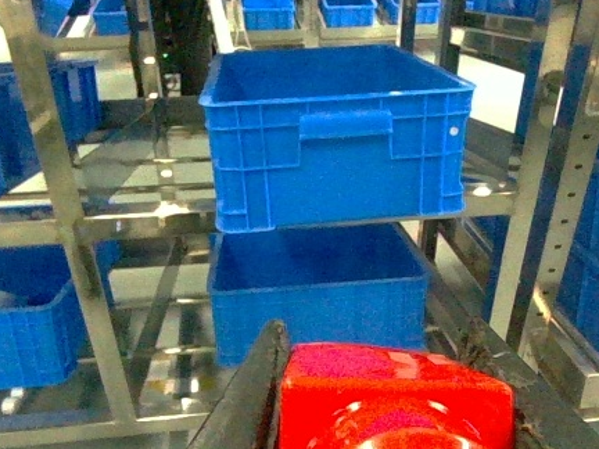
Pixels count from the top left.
- The spot at (115, 426) — depth in m? Reply in plain English.
- Judging by eye, the spot at (115, 426) is 0.981 m from the camera.
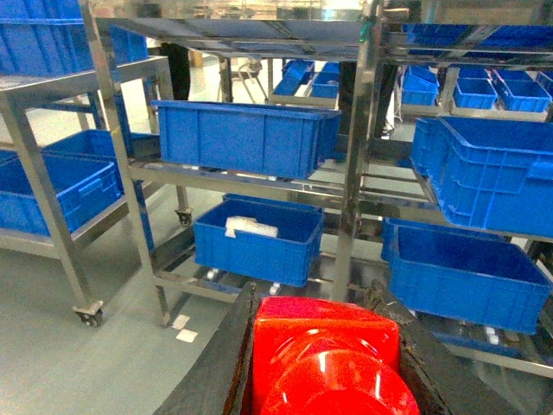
- The glossy red block at pixel (324, 354) — depth in m? Reply in plain English.
- Judging by eye, the glossy red block at pixel (324, 354) is 0.067 m from the camera.
